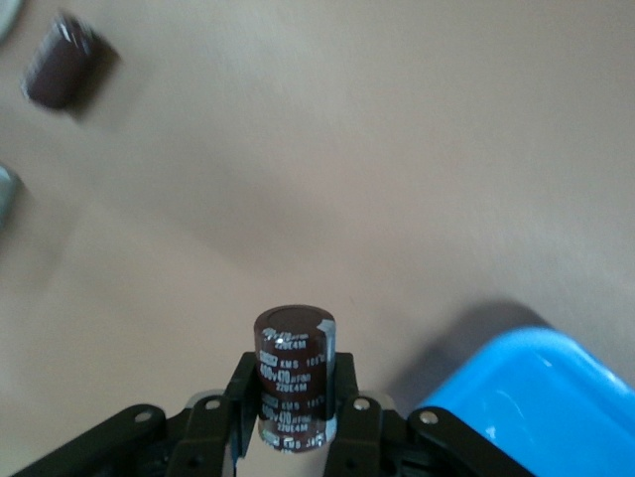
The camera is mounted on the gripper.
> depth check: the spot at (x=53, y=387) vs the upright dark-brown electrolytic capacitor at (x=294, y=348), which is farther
the spot at (x=53, y=387)
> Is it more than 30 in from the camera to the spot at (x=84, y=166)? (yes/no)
no
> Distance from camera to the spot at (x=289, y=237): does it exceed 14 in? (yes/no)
no
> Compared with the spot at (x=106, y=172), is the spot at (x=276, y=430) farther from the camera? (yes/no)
no
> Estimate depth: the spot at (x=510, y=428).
approximately 10.6 in
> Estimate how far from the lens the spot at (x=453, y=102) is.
approximately 9.5 in
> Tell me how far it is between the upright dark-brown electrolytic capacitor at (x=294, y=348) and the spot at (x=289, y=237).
approximately 6.1 in
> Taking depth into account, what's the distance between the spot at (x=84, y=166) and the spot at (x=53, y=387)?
approximately 7.9 in
